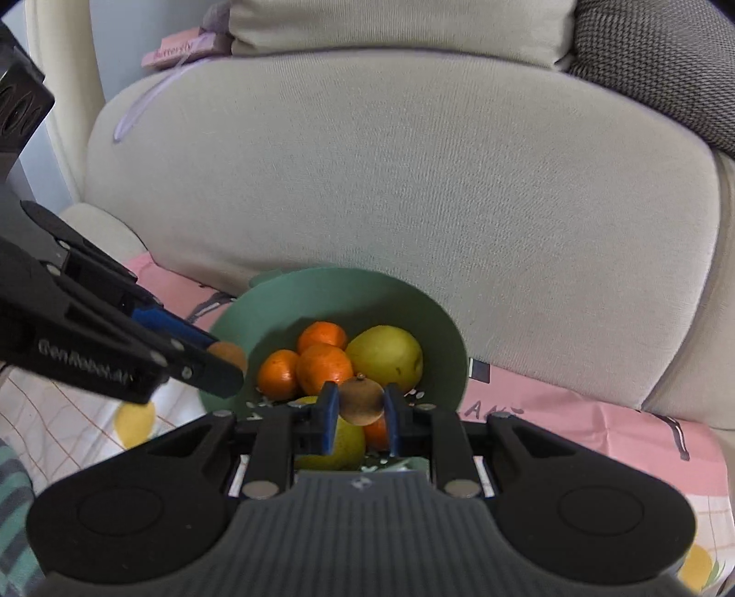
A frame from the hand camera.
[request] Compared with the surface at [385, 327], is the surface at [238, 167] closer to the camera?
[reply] no
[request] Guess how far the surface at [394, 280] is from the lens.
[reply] 0.299 m
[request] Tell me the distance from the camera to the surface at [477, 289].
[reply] 0.307 m
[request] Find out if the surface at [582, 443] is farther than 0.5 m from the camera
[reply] no
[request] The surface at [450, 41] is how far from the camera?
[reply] 0.254 m
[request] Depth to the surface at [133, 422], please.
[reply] 0.265 m
